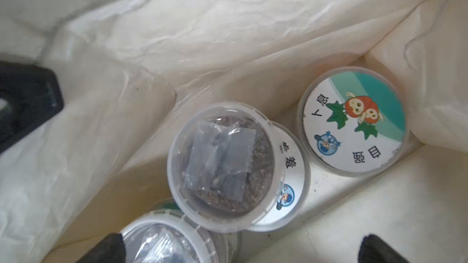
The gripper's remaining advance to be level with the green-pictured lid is 101 millimeters.
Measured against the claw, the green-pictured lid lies right.
